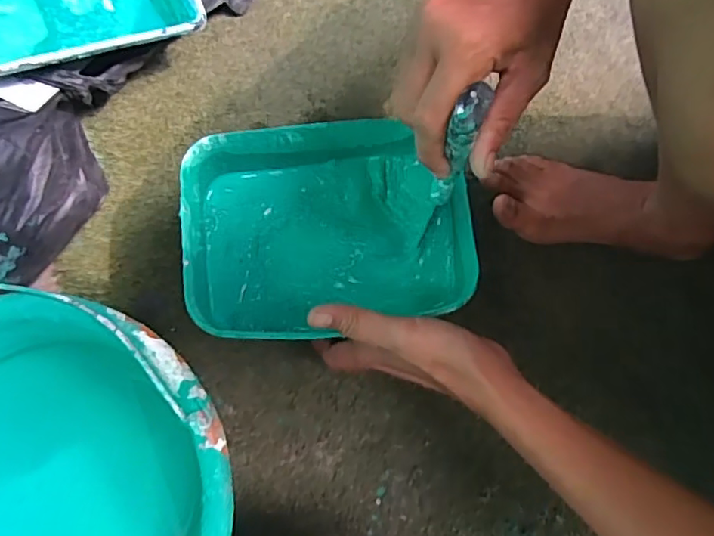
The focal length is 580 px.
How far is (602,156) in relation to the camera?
56.4 centimetres

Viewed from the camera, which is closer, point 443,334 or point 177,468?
point 443,334

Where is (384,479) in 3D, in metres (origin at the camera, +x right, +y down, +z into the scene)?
(0.022, 0.170, 0.482)

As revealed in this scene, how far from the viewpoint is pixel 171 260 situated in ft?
1.661

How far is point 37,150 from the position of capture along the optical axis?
1.427ft

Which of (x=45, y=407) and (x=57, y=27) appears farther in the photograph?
(x=57, y=27)

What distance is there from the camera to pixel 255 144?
412mm

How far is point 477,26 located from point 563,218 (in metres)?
0.271

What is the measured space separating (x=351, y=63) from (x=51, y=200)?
0.301 meters

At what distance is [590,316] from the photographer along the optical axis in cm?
52.0

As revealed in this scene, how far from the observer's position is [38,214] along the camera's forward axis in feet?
1.441

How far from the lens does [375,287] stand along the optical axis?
43.5 cm

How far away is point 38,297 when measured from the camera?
13.58 inches

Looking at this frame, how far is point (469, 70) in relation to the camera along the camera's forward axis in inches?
10.69

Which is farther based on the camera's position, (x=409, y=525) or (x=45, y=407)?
(x=409, y=525)

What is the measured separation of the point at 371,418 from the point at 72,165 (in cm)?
33.0

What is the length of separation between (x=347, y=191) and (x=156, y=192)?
0.187m

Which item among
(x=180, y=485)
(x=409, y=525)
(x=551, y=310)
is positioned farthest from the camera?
(x=551, y=310)

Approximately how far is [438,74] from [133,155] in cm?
34.4

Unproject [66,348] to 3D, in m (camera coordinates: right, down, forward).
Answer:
(-0.198, 0.055, 0.392)

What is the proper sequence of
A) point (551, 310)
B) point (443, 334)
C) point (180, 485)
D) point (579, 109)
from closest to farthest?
point (443, 334), point (180, 485), point (551, 310), point (579, 109)

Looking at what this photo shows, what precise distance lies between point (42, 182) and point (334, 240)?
0.232 metres

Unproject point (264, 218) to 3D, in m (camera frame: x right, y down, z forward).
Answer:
(-0.072, -0.038, 0.443)
